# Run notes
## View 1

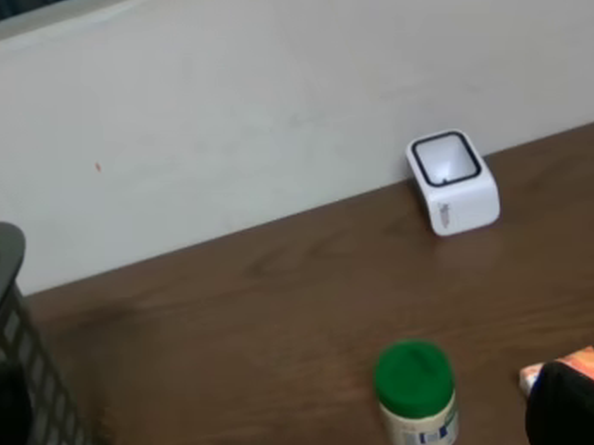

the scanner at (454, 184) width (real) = 8.8 centimetres
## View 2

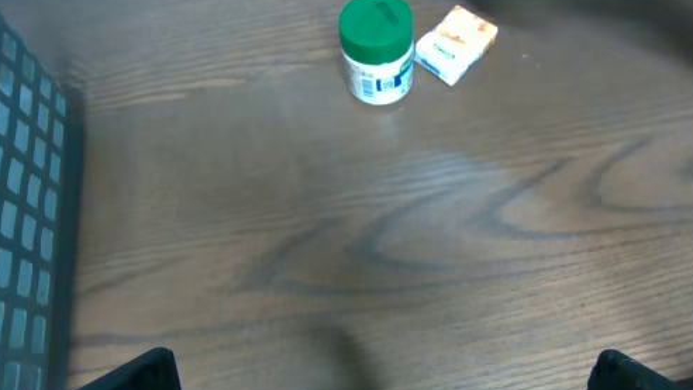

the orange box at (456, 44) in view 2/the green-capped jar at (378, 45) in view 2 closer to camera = the green-capped jar
